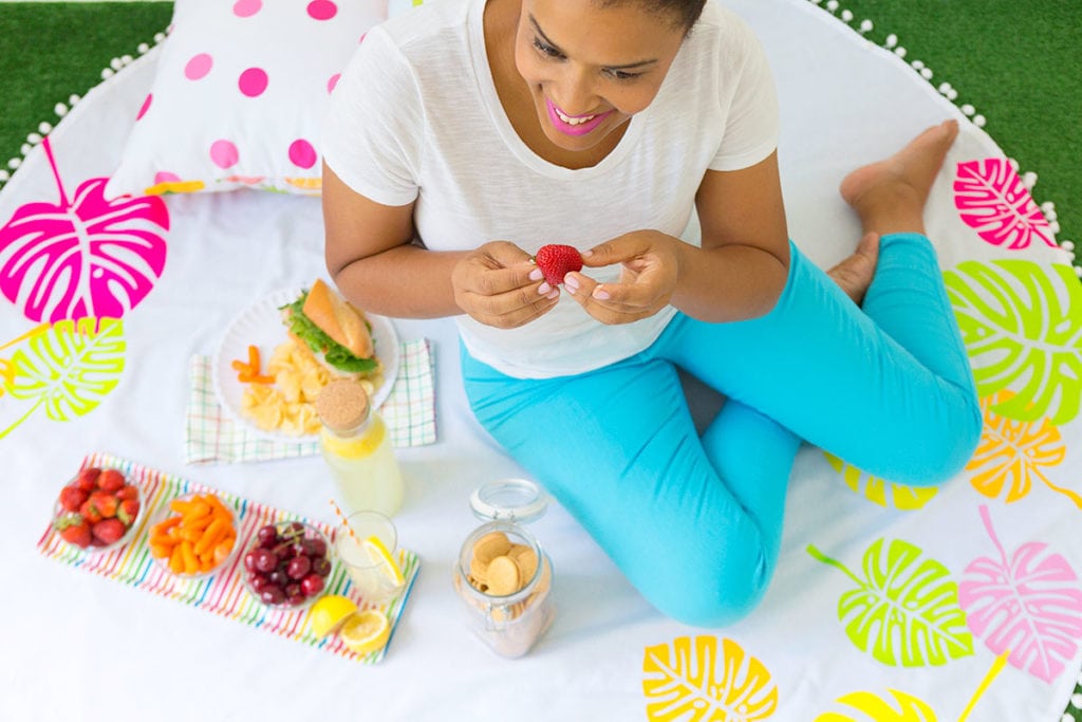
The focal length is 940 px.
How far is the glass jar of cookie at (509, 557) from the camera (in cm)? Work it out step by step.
Edges: (501, 479), (506, 658)
Real span ≈ 21.4 cm
Span in pixels = sqrt((506 - 501)^2 + (658 - 479)^2) = 179 px
Distance = focal length * real span / span in pixels = 940 * 21.4 / 179 = 112.4 cm
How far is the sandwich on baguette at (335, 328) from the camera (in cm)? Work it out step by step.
Edges: (297, 297), (376, 369)
Real span ≈ 15.5 cm
Span in pixels = sqrt((376 - 297)^2 + (369 - 297)^2) = 107 px
Distance = focal length * real span / span in pixels = 940 * 15.5 / 107 = 136.2 cm
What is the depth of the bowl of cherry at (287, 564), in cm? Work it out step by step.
Edges: (243, 564), (332, 564)
Real span ≈ 11.5 cm
Span in pixels = 332 - 243 = 89 px
Distance = focal length * real span / span in pixels = 940 * 11.5 / 89 = 121.5 cm
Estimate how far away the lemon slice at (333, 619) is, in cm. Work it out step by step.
Edges: (314, 634), (350, 598)
Real span ≈ 6.4 cm
Span in pixels = sqrt((350 - 314)^2 + (634 - 598)^2) = 51 px
Distance = focal length * real span / span in pixels = 940 * 6.4 / 51 = 118.0 cm
